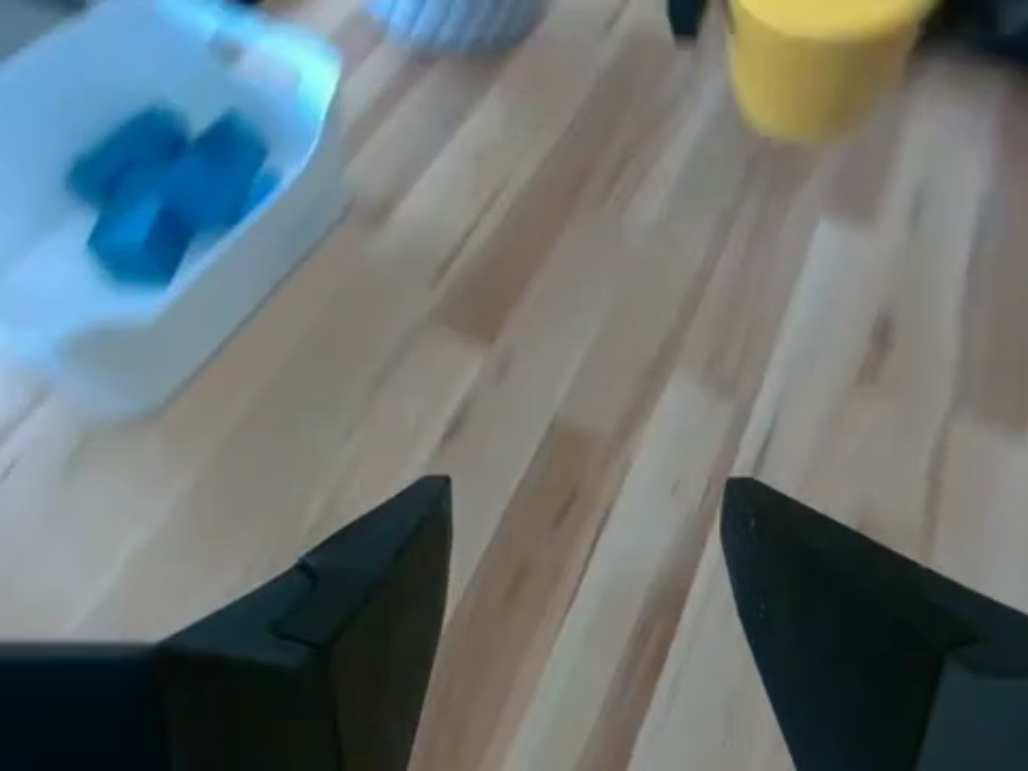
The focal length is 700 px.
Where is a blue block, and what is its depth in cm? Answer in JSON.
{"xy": [148, 140], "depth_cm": 37.9}
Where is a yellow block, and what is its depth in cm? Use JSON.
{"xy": [819, 50], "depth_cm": 9.7}
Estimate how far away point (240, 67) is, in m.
0.379
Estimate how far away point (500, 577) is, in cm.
30.1
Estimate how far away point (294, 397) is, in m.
0.340
